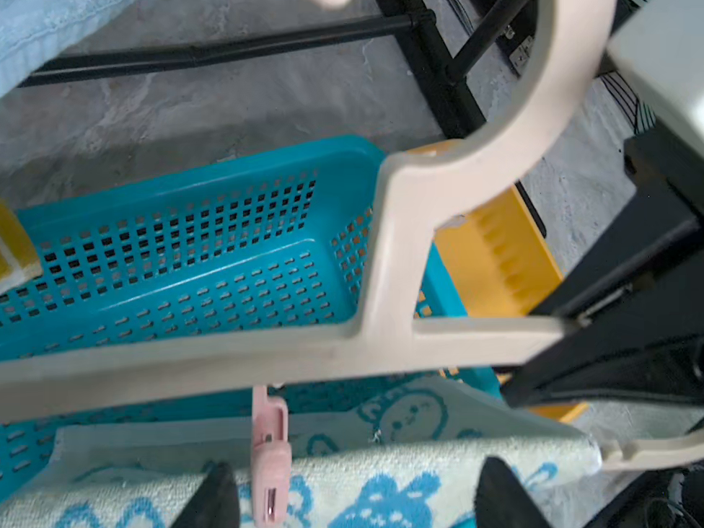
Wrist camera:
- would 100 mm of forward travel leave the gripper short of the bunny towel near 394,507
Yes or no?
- no
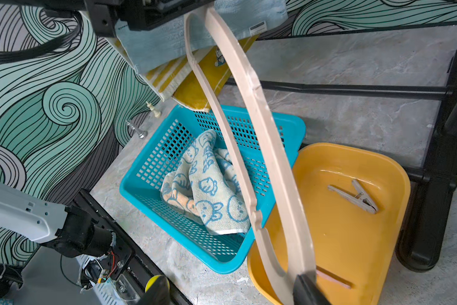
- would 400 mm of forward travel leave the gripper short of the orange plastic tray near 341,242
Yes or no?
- no
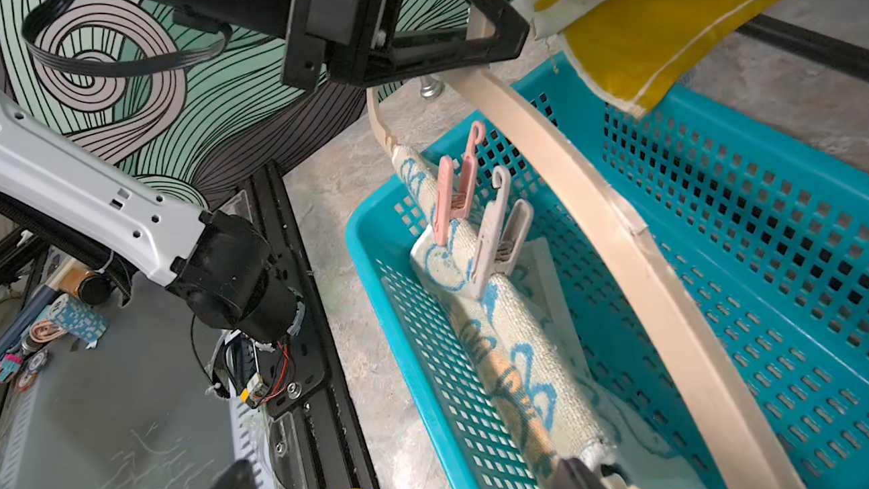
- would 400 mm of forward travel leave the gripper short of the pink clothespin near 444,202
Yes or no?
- no
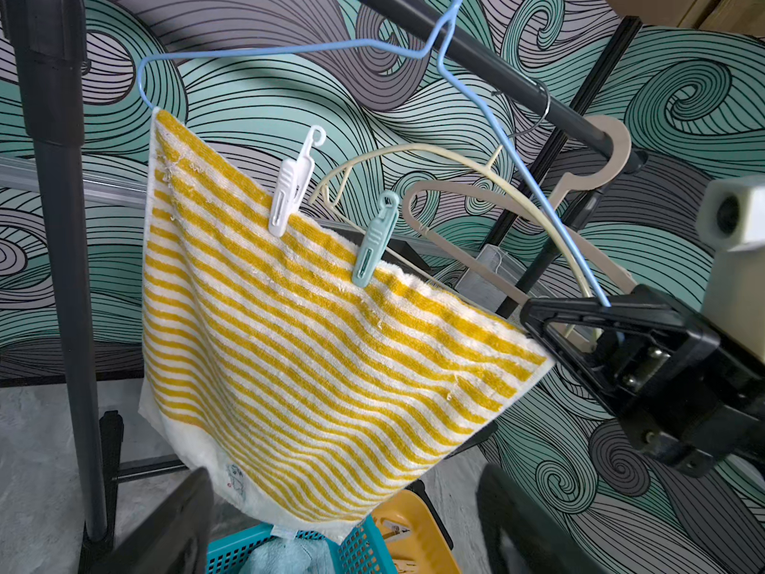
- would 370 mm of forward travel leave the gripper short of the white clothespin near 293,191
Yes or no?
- no
